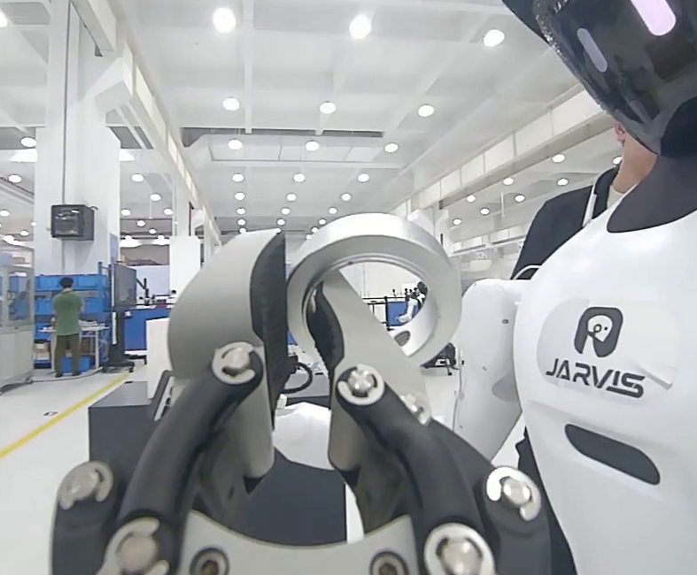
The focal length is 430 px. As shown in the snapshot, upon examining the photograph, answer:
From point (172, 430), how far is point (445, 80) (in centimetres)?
787.6

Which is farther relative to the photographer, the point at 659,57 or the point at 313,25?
the point at 313,25

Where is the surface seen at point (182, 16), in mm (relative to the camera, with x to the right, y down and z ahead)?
(-2143, -3555, 5141)

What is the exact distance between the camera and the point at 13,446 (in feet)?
10.211

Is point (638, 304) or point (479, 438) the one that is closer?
point (638, 304)

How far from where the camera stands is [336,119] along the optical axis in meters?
7.754

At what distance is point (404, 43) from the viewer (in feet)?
19.959

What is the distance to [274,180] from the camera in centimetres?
827.6

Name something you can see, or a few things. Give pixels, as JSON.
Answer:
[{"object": "large silver metal ring", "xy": [404, 243]}]

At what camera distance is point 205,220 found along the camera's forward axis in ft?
26.122

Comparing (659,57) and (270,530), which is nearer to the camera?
(659,57)

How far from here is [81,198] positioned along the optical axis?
5.522 m

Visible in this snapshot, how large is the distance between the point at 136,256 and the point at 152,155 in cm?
187.8

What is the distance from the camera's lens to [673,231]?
0.887ft

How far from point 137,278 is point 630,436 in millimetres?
7939

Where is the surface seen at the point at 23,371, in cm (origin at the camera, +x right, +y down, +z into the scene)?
(-437.1, 114.4, 518.6)

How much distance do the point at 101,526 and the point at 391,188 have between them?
9114 millimetres

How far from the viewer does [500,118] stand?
791.2 centimetres
